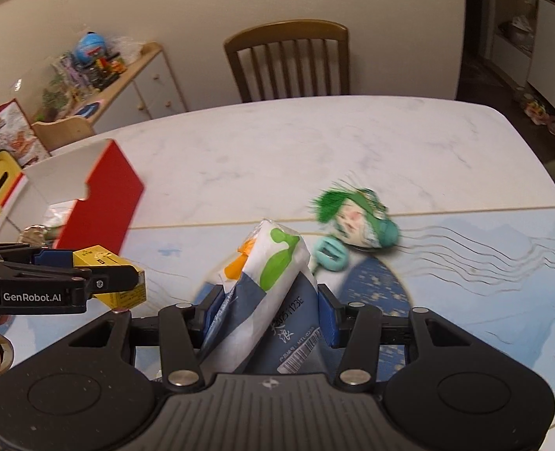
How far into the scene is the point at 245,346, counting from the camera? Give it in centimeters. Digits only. 9.9
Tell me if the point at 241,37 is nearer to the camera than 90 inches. Yes.
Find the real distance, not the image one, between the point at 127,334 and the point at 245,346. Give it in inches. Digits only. 1.7
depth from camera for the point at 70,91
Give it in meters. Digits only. 0.763
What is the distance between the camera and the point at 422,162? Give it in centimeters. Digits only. 38.7
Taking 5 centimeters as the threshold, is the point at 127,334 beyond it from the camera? Yes.
